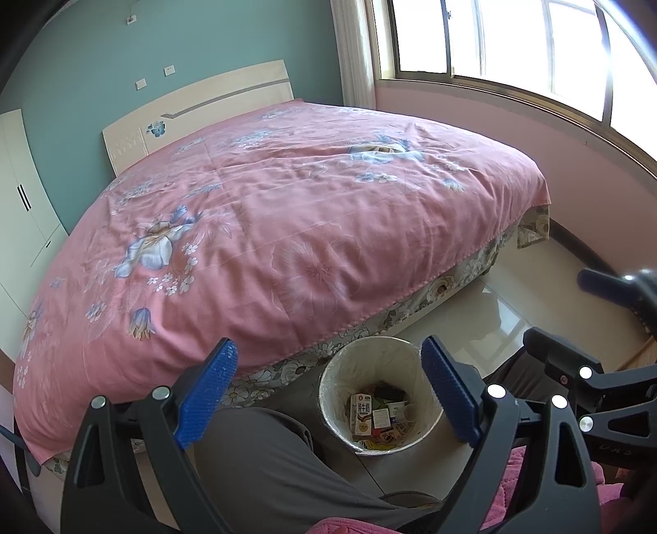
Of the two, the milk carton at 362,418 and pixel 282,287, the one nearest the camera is pixel 282,287.
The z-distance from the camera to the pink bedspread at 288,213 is 41 cm.
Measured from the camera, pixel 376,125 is 84 cm away.
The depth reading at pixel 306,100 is 204 cm.
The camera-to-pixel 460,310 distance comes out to 85 cm.
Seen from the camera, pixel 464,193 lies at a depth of 44 cm.
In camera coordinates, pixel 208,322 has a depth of 31 cm.
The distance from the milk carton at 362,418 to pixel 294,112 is 169 cm.
